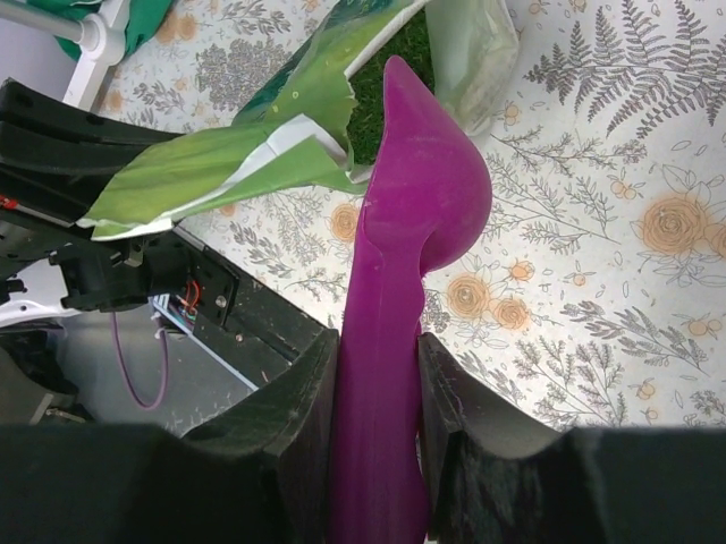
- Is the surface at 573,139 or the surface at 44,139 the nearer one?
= surface at 44,139
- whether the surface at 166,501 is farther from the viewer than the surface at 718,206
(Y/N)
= N
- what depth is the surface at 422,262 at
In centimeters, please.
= 15.4
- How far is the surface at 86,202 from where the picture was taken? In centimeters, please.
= 27.5
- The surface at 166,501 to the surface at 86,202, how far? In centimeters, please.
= 28.1
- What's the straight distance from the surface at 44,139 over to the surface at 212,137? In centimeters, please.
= 8.8
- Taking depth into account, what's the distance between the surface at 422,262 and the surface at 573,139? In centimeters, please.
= 28.8
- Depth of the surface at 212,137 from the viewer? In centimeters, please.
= 24.7
